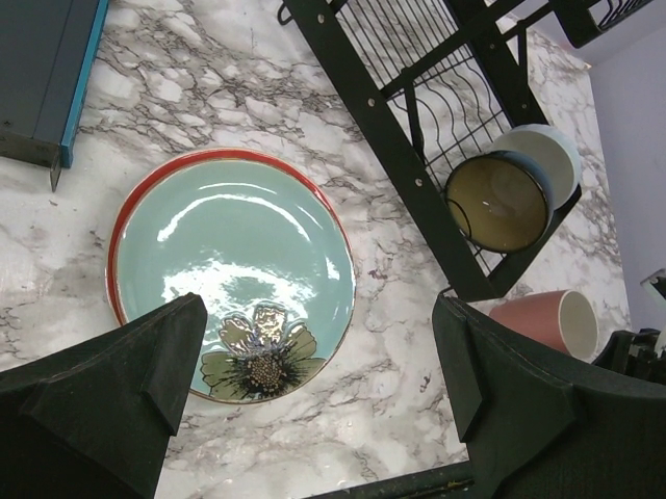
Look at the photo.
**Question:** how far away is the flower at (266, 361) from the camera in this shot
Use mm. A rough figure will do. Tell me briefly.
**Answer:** From the lens, the flower at (266, 361) is about 334 mm away.

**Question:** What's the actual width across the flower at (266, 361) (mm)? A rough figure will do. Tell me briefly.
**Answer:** For the flower at (266, 361), the width is 96 mm.

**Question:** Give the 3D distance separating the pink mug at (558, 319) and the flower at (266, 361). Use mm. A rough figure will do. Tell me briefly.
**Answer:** Going straight from the pink mug at (558, 319) to the flower at (266, 361) covers 318 mm.

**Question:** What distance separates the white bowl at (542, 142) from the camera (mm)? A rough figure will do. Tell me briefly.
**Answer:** Measured from the camera, the white bowl at (542, 142) is 484 mm away.

